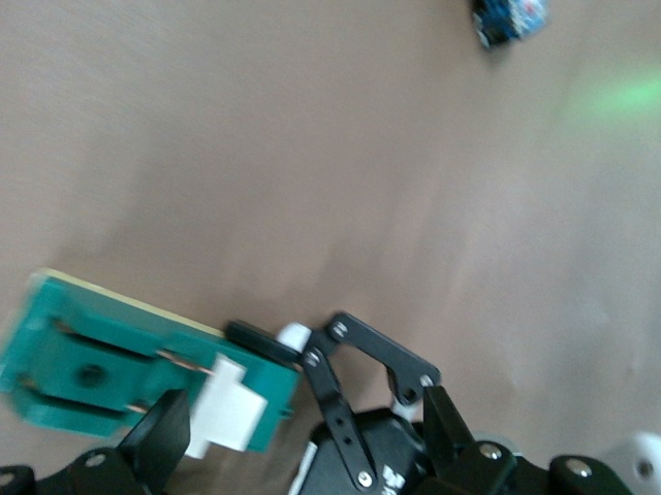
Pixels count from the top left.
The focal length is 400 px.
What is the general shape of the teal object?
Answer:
The teal object is roughly rectangular.
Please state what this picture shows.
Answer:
The picture shows a black robotic gripper at a teal, box-like object with metal strips, above a plain greyish-beige surface.
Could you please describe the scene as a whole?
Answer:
A black gripper with jointed linkages and silver screws reaches in from the bottom of the view, with a teal rectangular object between its fingers. The surface behind is a plain greyish beige with soft shadows and a patch of green light on the right. A small blue object is partly visible at the top edge.
What's the depth of the point near (94,361) in this frame? Tell me briefly.
Answer:
Maybe 13.8 centimeters.
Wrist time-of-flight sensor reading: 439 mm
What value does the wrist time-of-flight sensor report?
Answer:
The wrist time-of-flight sensor reports 439 mm.
